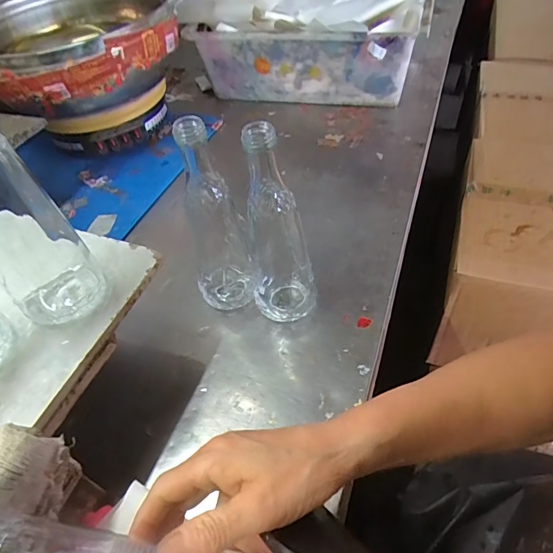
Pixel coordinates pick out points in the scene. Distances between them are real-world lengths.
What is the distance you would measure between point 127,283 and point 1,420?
0.440ft

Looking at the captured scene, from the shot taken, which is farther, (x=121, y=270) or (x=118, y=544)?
(x=121, y=270)

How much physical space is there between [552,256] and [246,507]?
0.538 metres

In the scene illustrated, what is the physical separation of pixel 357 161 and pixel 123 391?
1.707ft

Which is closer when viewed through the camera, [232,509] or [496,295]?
[232,509]

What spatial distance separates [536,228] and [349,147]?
0.987 feet

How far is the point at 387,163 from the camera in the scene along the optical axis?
660 millimetres

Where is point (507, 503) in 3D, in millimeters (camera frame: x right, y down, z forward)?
(188, 185, 348)

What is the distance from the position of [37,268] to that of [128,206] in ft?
0.937

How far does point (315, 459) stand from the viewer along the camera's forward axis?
237mm

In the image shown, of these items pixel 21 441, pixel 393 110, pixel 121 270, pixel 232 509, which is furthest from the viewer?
pixel 393 110

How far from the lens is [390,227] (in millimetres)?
556

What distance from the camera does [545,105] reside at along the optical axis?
2.918ft

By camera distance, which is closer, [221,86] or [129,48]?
[129,48]

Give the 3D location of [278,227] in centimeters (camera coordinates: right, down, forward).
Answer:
(0.2, -5.1, 44.6)

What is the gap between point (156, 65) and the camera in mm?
646

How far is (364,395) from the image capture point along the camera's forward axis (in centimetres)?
40.3

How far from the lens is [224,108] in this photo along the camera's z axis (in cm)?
82.7

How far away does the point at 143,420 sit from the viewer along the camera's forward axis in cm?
69.2

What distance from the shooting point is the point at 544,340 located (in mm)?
309

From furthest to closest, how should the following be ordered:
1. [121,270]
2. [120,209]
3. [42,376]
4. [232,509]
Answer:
[120,209]
[121,270]
[42,376]
[232,509]

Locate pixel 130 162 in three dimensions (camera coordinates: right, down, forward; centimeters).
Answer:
(-24.5, -19.1, 71.8)

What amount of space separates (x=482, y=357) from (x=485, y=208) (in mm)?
427
